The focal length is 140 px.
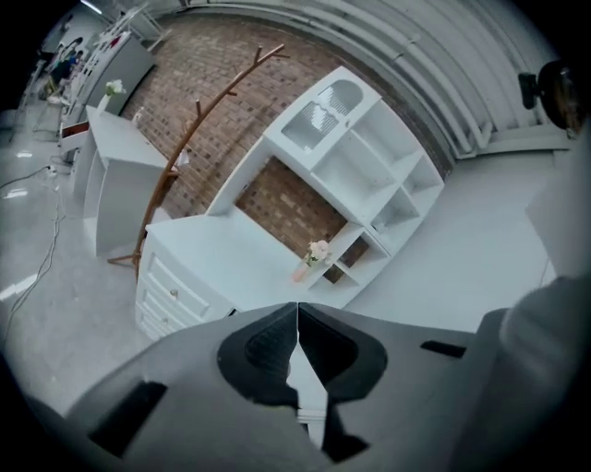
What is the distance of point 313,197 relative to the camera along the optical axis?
0.970 meters

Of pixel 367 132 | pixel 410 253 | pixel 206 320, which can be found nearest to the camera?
pixel 206 320

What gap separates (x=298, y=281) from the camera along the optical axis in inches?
32.69

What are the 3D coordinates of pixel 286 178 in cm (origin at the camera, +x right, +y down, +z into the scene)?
(-6.5, -40.3, 93.3)

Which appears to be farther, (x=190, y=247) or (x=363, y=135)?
(x=363, y=135)

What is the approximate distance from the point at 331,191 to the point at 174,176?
1234 millimetres

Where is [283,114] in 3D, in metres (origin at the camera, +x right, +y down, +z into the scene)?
(-0.063, -0.593, 0.553)

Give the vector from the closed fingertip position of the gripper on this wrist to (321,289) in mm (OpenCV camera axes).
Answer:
(181, 345, 863)

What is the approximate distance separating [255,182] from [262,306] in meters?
0.804

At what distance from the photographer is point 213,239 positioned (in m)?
0.575

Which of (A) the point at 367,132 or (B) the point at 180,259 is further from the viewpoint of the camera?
(A) the point at 367,132

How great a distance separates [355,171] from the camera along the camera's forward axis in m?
0.863

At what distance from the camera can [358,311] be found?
1.047m

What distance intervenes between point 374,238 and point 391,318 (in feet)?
2.016

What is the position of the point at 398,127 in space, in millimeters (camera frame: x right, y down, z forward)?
(627, -664, 609)

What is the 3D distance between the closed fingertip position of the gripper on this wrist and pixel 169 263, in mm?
485

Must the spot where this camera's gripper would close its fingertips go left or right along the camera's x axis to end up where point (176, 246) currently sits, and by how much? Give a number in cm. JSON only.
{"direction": "left", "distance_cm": 40.7}

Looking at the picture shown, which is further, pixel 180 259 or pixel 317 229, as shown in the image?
pixel 317 229

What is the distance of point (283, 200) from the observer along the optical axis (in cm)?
97.0

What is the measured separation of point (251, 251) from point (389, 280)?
108.7cm

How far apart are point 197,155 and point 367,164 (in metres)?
1.222

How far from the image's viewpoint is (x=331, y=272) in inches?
42.05

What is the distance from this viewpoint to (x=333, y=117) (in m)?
0.561

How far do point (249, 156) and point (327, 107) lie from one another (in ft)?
1.531

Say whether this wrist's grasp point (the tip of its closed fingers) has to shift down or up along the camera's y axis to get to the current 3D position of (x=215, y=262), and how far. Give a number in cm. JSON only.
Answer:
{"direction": "down", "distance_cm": 4.7}

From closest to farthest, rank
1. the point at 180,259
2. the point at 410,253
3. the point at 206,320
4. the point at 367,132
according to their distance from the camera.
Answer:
the point at 180,259, the point at 206,320, the point at 367,132, the point at 410,253

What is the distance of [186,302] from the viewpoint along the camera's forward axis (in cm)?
39.7
